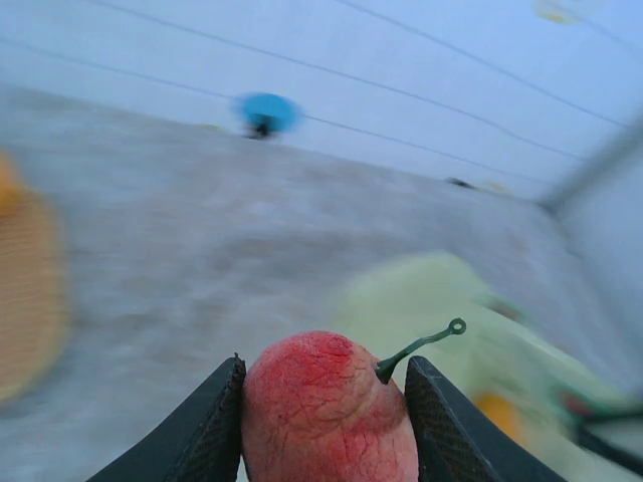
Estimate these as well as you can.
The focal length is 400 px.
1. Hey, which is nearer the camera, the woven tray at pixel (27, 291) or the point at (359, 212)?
The woven tray at pixel (27, 291) is the nearer one.
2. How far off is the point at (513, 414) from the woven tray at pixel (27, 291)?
Just about 42.6 cm.
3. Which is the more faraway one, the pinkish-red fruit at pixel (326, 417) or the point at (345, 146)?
That's the point at (345, 146).
